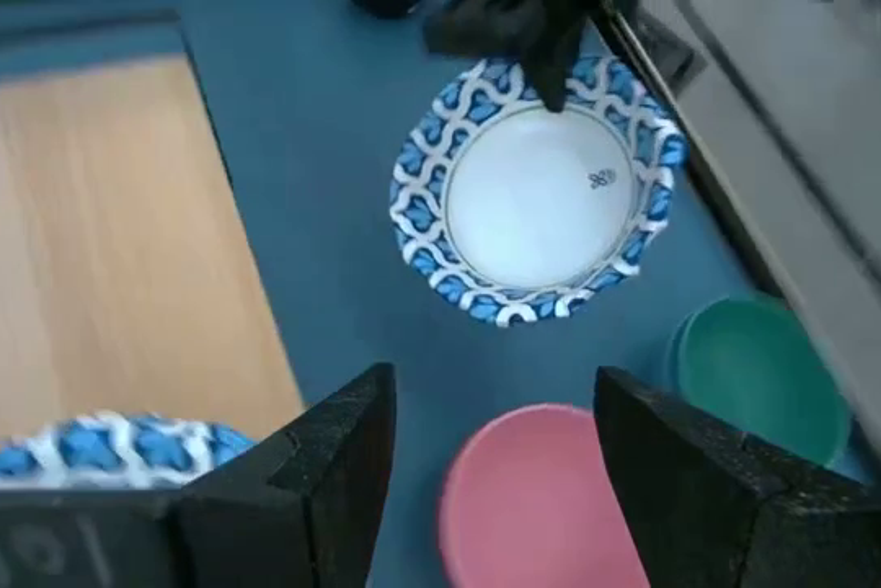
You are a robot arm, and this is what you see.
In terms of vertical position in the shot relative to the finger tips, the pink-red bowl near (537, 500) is further down.
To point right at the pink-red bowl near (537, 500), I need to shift 0.051 metres to the right and 0.217 metres down.
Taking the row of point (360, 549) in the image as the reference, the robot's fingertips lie above it.
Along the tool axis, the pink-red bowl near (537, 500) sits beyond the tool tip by 0.211 metres.
